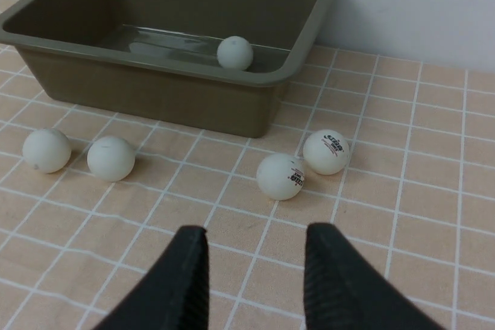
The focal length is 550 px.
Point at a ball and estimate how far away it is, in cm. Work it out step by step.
Pixel: (325, 149)
Opposite edges: (310, 135), (342, 168)
Apparent size = √((342 − 310)² + (168 − 135)²) = 46 px
True size ≈ 3.9 cm
Distance from the camera = focal length × true size / apparent size = 550 × 3.9 / 46 = 46.6 cm
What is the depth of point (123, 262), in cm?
41.9
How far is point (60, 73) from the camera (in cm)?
53.7
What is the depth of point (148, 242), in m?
0.434
